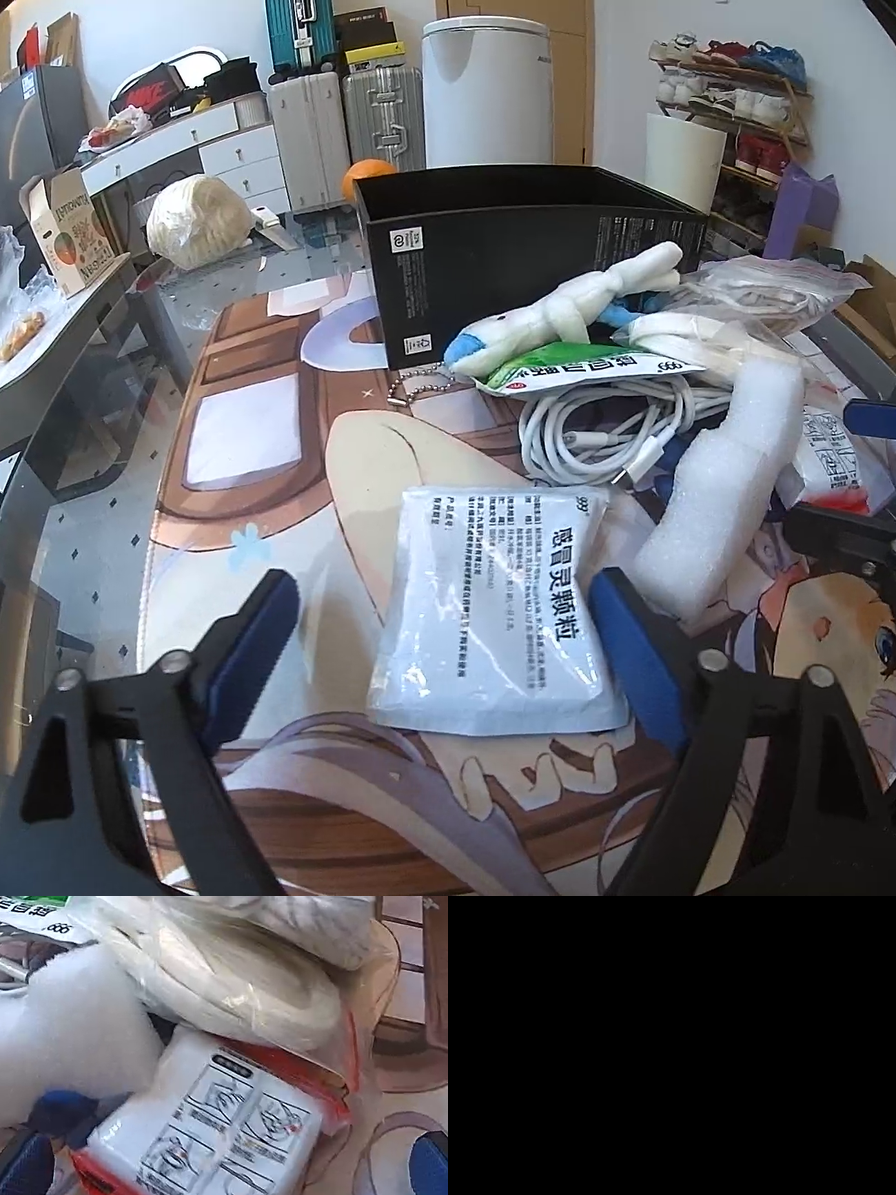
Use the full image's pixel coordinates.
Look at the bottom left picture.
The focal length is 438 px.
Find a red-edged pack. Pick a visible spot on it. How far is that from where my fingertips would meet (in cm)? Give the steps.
Where the fingertips would meet: at (235, 1134), depth ~ 12.9 cm
Red-edged pack: at (211, 1155), depth ~ 10.3 cm
Forward = object depth - fingertip depth = 10.3 - 12.9 = -2.6 cm
Right of the fingertips ~ -0.6 cm
Down from the fingertips ~ -0.2 cm
Distance = sqrt(forward**2 + right**2 + down**2) = sqrt((-2.6)**2 + (-0.6)**2 + (-0.2)**2) = 2.7 cm
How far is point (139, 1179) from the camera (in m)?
0.101
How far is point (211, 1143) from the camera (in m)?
0.105
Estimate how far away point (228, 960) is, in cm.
11.5
